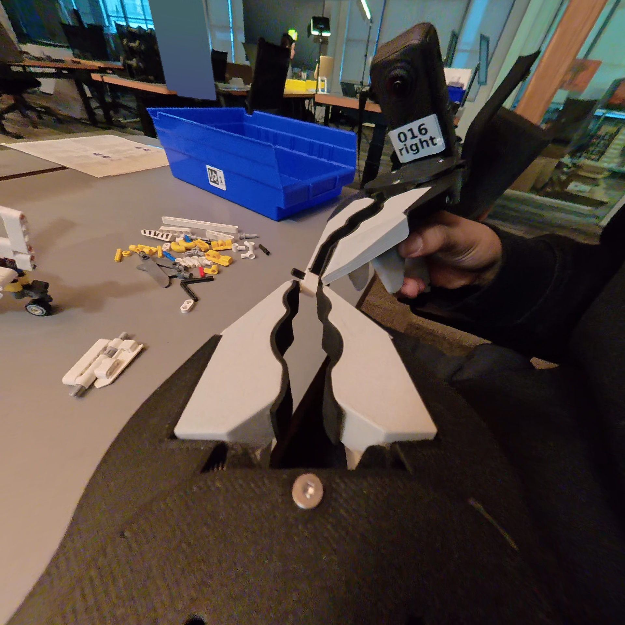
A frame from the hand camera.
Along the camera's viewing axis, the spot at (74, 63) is 2995 millimeters out.
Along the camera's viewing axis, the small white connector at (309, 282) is 149 millimeters out.
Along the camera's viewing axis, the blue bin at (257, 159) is 348 millimeters out.
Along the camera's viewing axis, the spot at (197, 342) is 214 millimeters out.
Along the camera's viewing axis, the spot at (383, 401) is 72 millimeters out.
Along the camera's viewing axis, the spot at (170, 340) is 213 millimeters out.
